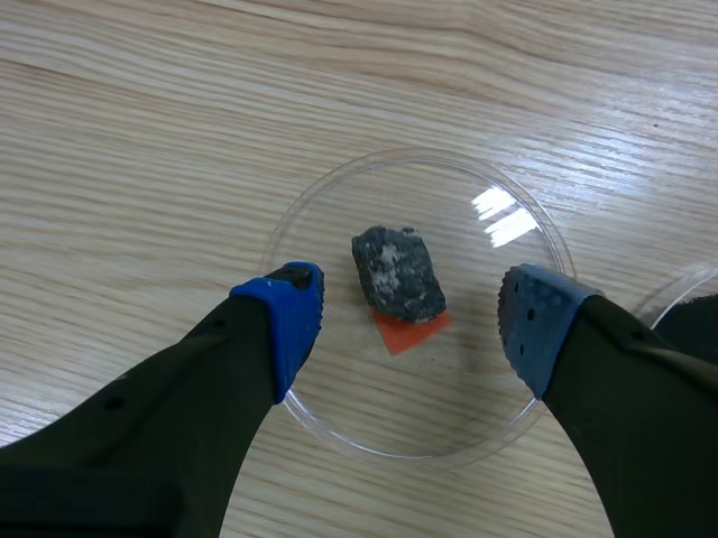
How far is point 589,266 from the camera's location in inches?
5.18

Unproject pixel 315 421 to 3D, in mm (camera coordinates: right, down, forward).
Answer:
(-14, 44, 134)

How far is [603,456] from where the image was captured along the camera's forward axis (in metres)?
0.089

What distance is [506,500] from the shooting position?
13.1cm

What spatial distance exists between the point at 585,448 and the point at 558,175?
0.258 feet

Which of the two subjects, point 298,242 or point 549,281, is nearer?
point 549,281

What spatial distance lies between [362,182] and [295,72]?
0.041m

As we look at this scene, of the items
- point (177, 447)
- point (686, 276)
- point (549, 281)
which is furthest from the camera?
point (686, 276)

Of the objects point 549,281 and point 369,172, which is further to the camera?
point 369,172

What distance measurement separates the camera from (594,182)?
0.132 m

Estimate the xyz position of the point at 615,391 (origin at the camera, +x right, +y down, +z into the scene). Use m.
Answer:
(0.049, 0.022, 0.084)

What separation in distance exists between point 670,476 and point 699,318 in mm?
77

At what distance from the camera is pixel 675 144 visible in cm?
13.1

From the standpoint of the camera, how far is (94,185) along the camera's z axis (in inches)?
5.53

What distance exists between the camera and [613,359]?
85 mm

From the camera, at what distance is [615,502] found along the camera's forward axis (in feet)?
0.285

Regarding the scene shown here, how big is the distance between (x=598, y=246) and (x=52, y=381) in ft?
0.576

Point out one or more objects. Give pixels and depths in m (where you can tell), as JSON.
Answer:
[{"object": "dark grey mineral", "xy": [395, 272], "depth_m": 0.119}, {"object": "clear petri dish", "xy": [471, 376]}]
